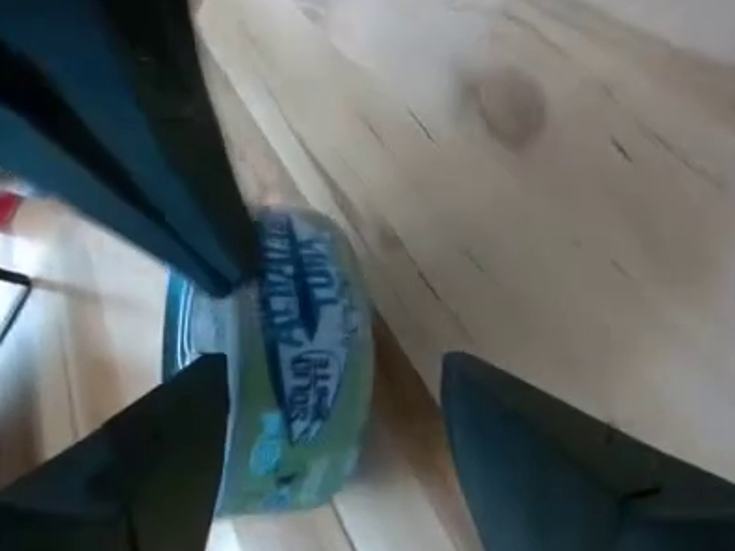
**Question:** How far away does pixel (182, 38) sit from the point where this was shot? Answer in cm.
**Answer:** 12.0 centimeters

**Question:** Tell me how far into the scene pixel (414, 297) sits, measured from the camera. Answer in cm.
**Answer:** 17.2 centimeters

**Question:** Need the farther of pixel (65, 295) and pixel (639, 275) from the camera.
**Answer:** pixel (65, 295)

**Question:** depth from camera for pixel (708, 173)
Answer in cm.
**Answer:** 13.2 centimeters

**Question:** Please estimate how far pixel (639, 275) lies from pixel (708, 173). Answer in cm.
**Answer:** 2.4 centimeters

**Question:** what depth is pixel (353, 292) at
Answer in cm.
**Answer:** 13.8 centimeters

